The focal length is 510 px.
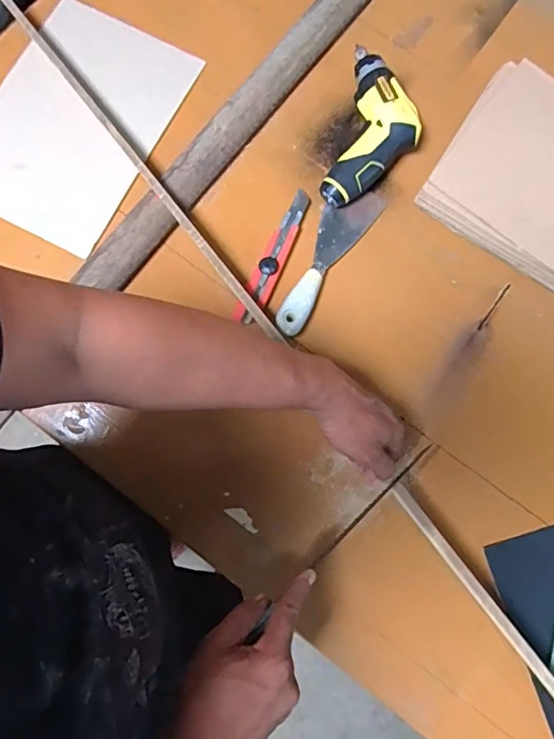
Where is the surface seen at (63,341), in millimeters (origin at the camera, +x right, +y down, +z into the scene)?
(-122, -16, 294)

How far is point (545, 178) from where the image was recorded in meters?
0.594

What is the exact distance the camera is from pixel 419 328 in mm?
597

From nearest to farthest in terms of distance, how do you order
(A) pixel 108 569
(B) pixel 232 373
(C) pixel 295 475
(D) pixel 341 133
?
1. (A) pixel 108 569
2. (B) pixel 232 373
3. (C) pixel 295 475
4. (D) pixel 341 133

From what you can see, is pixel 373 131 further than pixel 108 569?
Yes

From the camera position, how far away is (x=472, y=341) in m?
0.597

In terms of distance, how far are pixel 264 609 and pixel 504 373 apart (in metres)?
0.373

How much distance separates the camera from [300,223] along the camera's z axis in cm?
60.3

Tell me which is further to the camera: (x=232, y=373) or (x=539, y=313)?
(x=539, y=313)

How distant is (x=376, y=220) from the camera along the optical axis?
61.1cm

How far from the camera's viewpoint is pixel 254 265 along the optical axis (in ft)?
1.948

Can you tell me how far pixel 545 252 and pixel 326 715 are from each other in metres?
1.169

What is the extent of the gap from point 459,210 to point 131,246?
384 mm

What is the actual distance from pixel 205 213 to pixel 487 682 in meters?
0.588

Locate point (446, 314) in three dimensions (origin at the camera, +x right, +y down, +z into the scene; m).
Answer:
(0.198, -0.064, 0.598)

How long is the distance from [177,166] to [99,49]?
205mm

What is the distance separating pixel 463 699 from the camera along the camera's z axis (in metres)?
0.528

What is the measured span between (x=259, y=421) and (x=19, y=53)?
0.559m

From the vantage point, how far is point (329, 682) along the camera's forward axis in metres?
1.248

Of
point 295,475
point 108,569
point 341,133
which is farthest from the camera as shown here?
point 341,133

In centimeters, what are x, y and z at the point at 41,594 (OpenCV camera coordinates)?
(-12.8, 12.3, 28.3)

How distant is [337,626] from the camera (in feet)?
1.782
